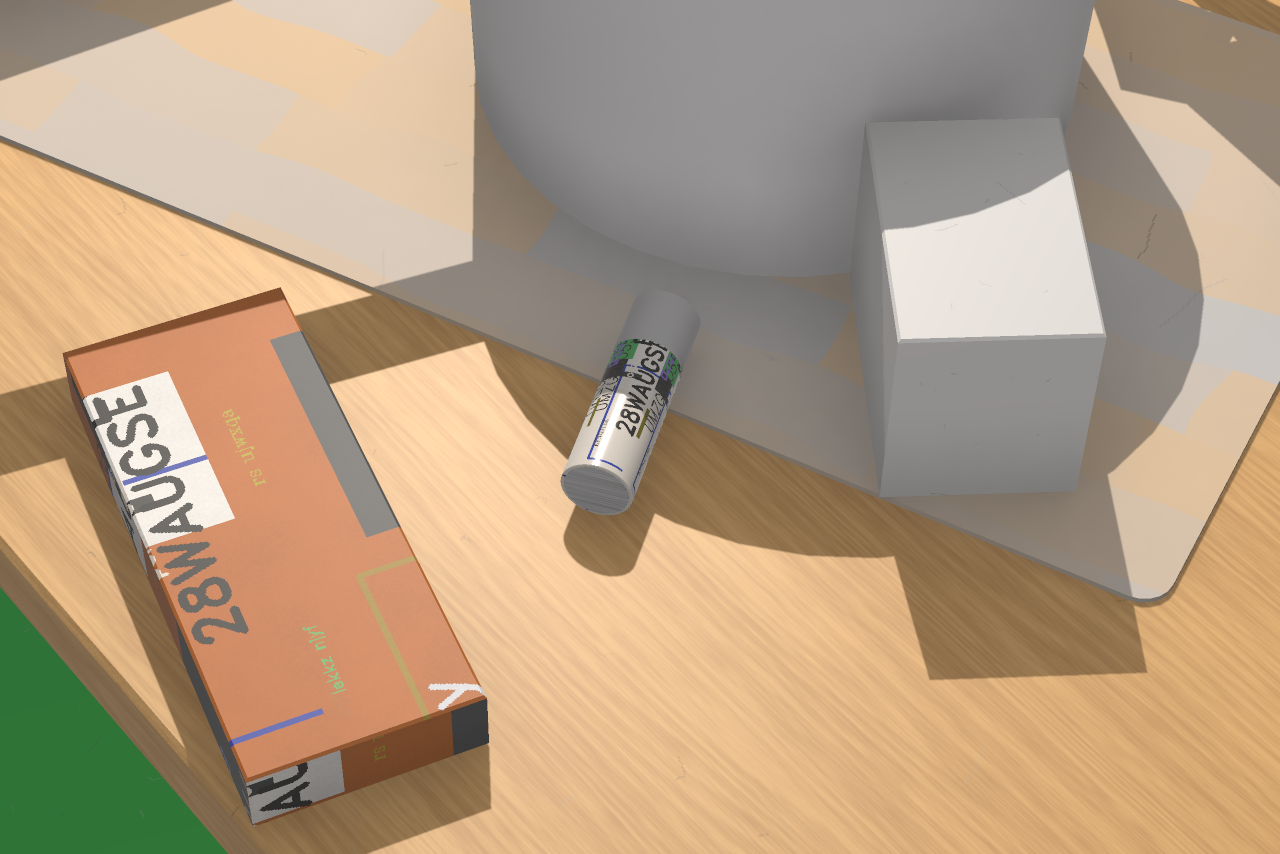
From where the picture was taken, the box seen at column 974, row 307 is about 0.779 m away.
The distance from the camera to the point at column 236, row 528 is 0.785 m.
The Euclidean distance from the box seen at column 974, row 307 to the battery seen at column 631, row 403 measures 0.102 m.
Of the two, the point at column 1107, row 616 and the point at column 46, row 831, the farther is the point at column 46, row 831.
From where the picture was taken, the battery seen at column 631, row 403 is about 0.815 m away.
The estimated depth of the point at column 217, row 411 from the camera is 0.812 m.
